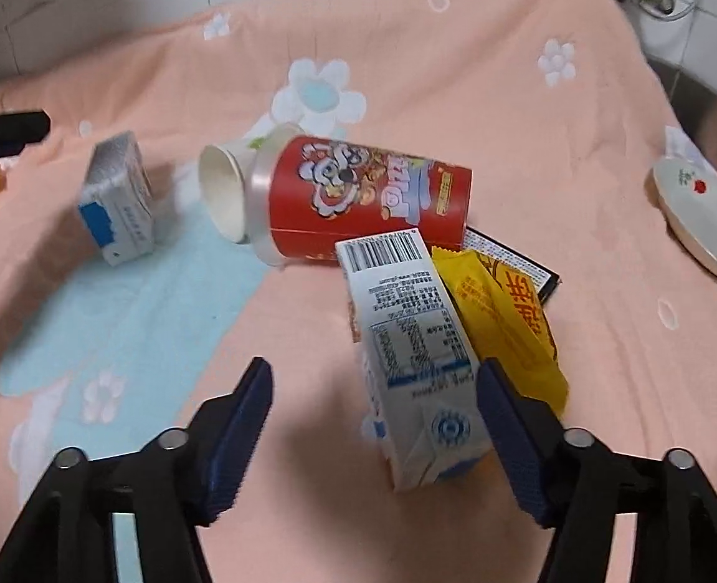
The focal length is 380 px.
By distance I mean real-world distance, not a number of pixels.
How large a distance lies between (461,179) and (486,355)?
0.094 meters

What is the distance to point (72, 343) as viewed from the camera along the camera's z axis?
21.6 cm

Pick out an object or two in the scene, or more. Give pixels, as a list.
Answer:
- flat black packet [533,267]

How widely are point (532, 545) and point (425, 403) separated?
103mm

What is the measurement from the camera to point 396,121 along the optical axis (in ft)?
1.167

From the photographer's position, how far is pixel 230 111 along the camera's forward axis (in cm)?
36.6

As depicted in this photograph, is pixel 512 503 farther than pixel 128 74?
No

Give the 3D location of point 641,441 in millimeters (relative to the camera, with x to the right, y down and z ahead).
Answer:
(158, 88, 160)

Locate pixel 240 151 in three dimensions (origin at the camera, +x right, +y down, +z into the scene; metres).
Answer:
(-0.076, -0.089, 0.226)

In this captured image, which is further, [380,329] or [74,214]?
[74,214]

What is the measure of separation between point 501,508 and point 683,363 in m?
0.163

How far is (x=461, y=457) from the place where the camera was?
0.405ft

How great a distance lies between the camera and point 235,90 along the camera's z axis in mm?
356

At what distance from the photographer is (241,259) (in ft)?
0.856

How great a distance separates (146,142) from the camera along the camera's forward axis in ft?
1.210

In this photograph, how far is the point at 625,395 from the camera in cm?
17.9

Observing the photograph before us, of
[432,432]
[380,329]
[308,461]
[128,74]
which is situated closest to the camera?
[432,432]

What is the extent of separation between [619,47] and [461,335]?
1.145 ft
